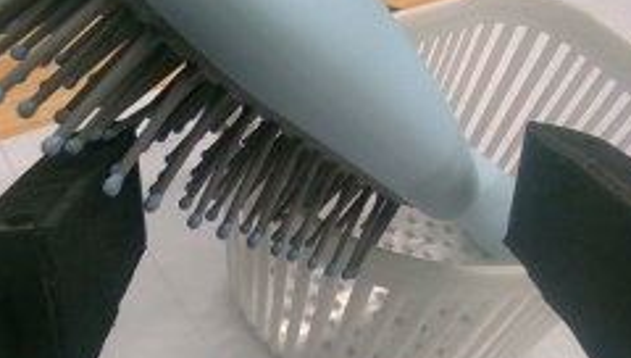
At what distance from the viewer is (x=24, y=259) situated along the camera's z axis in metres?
0.07

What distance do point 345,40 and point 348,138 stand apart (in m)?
0.01

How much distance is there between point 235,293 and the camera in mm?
198

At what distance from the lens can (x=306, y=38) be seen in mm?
70

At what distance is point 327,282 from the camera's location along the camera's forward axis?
0.14 meters

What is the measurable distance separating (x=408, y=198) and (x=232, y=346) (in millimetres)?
122

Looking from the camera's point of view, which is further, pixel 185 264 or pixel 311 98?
pixel 185 264

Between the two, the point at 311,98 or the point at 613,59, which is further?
the point at 613,59

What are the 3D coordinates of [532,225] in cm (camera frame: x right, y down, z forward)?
(3.9, 0.8, 10.3)

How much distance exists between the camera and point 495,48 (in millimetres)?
212

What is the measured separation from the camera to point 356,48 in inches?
3.00

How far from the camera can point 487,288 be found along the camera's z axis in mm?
122

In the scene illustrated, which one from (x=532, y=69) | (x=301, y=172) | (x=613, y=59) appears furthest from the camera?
(x=532, y=69)

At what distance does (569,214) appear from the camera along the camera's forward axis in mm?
93

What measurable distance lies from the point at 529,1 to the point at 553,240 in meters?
0.13

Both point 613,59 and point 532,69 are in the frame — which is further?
point 532,69

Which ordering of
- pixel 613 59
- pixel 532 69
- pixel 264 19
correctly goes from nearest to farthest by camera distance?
pixel 264 19 < pixel 613 59 < pixel 532 69

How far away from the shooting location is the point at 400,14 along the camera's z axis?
17.7 centimetres

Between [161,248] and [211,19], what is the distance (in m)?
0.17

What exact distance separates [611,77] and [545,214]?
119 millimetres

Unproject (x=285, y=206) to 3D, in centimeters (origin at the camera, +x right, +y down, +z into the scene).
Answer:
(-0.5, 0.4, 9.1)

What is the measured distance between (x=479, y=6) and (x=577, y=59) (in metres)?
0.04

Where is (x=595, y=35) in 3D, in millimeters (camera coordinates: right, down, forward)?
(94, -48, 196)
